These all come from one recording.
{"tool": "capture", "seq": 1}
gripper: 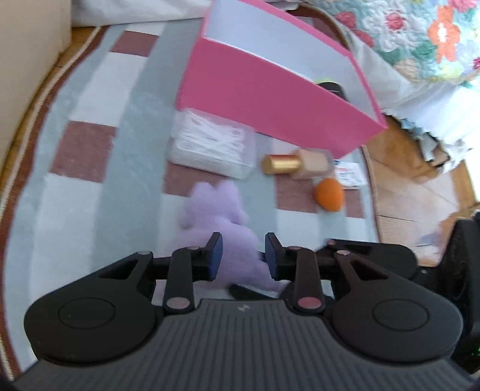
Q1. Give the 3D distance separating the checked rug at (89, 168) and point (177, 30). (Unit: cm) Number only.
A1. 29.6

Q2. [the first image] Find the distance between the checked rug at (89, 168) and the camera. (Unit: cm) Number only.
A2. 18.9

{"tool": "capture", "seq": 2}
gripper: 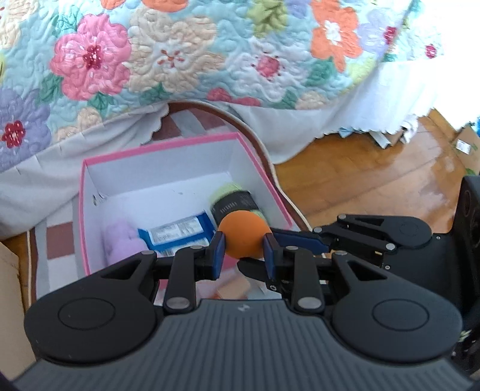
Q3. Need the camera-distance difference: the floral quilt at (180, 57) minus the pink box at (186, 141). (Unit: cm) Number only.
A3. -8.1

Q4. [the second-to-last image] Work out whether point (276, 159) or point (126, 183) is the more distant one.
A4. point (276, 159)

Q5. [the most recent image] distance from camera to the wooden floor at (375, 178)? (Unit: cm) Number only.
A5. 62.3

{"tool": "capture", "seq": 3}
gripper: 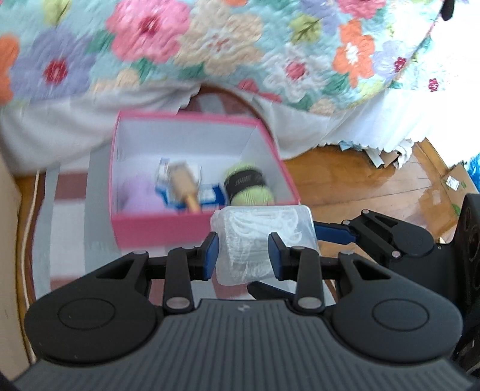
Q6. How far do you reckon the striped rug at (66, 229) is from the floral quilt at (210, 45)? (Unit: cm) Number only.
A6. 40.0

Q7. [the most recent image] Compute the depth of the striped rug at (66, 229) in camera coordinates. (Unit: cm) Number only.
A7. 28.0

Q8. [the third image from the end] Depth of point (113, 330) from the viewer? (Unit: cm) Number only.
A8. 4.3

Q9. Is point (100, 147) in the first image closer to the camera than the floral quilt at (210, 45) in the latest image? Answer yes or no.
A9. Yes

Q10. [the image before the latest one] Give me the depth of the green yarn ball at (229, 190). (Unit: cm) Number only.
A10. 37.2

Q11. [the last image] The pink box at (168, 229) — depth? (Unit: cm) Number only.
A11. 28.7

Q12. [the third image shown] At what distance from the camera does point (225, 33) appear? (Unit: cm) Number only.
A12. 31.7

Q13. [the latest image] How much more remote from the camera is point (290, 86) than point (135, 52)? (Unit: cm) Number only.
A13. 9.8

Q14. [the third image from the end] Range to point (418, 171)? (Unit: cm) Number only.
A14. 61.0

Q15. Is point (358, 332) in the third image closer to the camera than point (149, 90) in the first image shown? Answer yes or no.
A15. Yes

